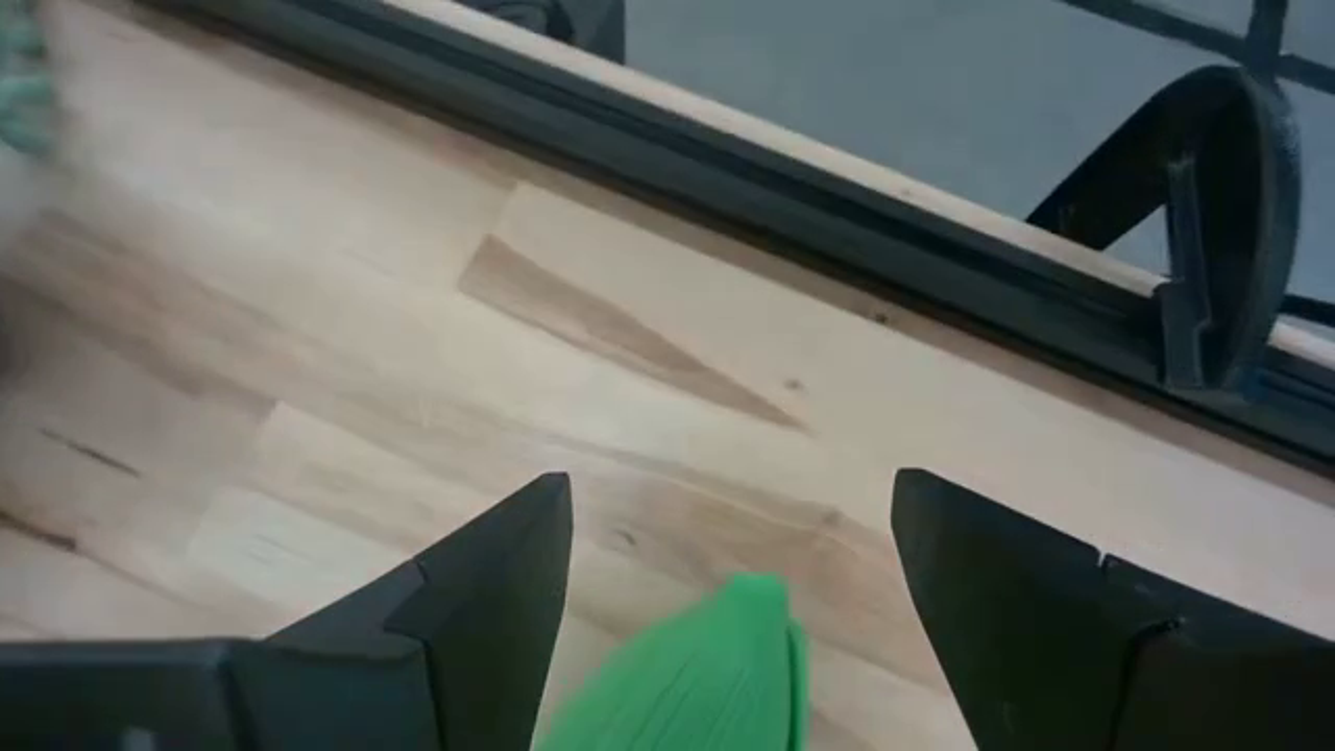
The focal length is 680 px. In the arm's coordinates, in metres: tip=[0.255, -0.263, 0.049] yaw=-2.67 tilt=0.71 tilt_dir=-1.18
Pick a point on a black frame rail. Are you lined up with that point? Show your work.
Black frame rail: pixel (864, 238)
Where the gripper would land, going straight down: (695, 544)
Error right in the picture ≈ 0.047 m
Error up in the picture ≈ 0.081 m
Picture right, in the arm's axes = (cos(yaw), sin(yaw)) = (cos(-2.67), sin(-2.67)) = (-0.891, -0.454)
Picture up, in the arm's axes = (-sin(yaw), cos(yaw)) = (0.454, -0.891)
Move = error right * picture right + error up * picture up = 0.047 * (-0.891, -0.454) + 0.081 * (0.454, -0.891) = (-0.005, -0.094) m
New position = tip + move = (0.255, -0.263) + (-0.005, -0.094) = (0.250, -0.357) m
Distance to move = sqrt((-0.005)^2 + (-0.094)^2) = 0.094 m
Lined up (within 0.02 m)? 0.094 >= 0.02, so no
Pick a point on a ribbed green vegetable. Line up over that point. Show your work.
Ribbed green vegetable: pixel (697, 689)
Where the gripper would land, going straight down: (695, 544)
Error right in the picture ≈ -0.003 m
Error up in the picture ≈ -0.031 m
Picture right, in the arm's axes = (cos(yaw), sin(yaw)) = (cos(-2.67), sin(-2.67)) = (-0.891, -0.454)
Picture up, in the arm's axes = (-sin(yaw), cos(yaw)) = (0.454, -0.891)
Move = error right * picture right + error up * picture up = -0.003 * (-0.891, -0.454) + (-0.031) * (0.454, -0.891) = (-0.011, 0.029) m
New position = tip + move = (0.255, -0.263) + (-0.011, 0.029) = (0.244, -0.234) m
Distance to move = sqrt((-0.011)^2 + 0.029^2) = 0.031 m
Lined up already (within 0.02 m)? 0.031 >= 0.02, so no
